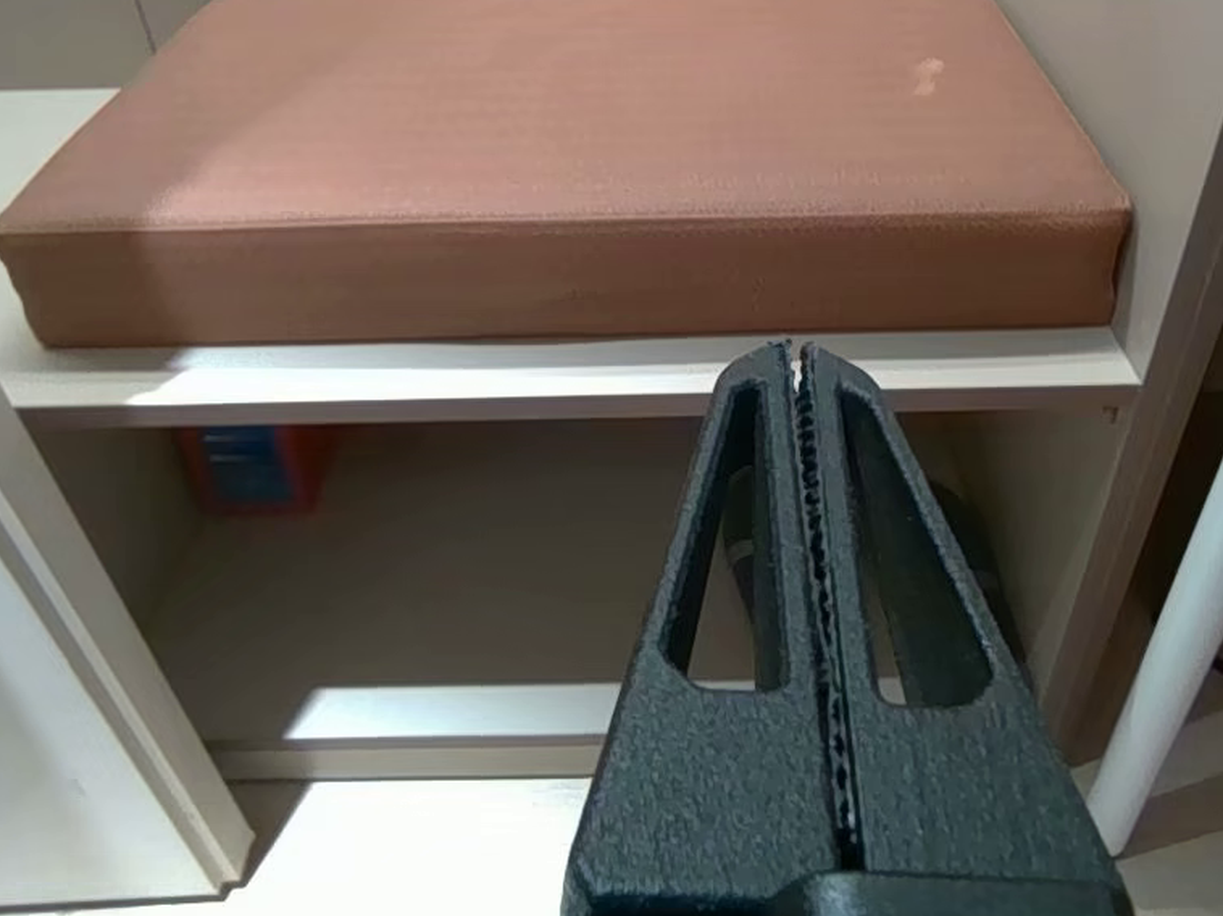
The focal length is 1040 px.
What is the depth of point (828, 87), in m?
0.727
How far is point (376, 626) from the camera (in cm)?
94.7
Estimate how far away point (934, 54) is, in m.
0.773
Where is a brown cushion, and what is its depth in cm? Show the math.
Pixel: (691, 154)
Edge pixels: (44, 168), (1091, 146)
Span in pixels = √((1091 − 44)² + (168 − 146)²) = 1047 px
Real span ≈ 67.3 cm
Depth = focal length × real span / span in pixels = 1040 × 67.3 / 1047 = 66.9 cm
